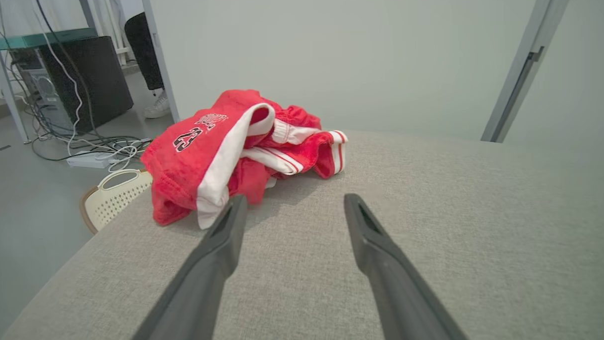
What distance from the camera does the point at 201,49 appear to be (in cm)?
73.3

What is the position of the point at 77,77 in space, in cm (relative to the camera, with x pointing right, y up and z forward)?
(-117.7, 48.9, 125.2)

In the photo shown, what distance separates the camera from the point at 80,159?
106.3cm

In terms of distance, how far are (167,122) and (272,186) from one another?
1463 mm

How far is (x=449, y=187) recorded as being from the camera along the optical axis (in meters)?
0.28

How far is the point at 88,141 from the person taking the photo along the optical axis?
1264 millimetres

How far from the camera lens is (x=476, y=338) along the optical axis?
15.0 centimetres

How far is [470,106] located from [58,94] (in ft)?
5.75

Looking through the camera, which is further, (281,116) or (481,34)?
(481,34)

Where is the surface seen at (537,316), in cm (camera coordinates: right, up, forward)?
(17.0, -10.5, 16.0)

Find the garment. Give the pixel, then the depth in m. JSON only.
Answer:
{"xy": [233, 147], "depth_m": 0.194}

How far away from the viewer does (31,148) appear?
3.921 feet

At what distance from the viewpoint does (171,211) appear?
0.804ft

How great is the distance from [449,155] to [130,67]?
3.14 metres

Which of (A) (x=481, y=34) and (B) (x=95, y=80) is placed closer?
(A) (x=481, y=34)

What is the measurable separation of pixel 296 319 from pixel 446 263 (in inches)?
5.18

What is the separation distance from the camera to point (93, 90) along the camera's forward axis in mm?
1370

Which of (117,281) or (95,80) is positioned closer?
(117,281)
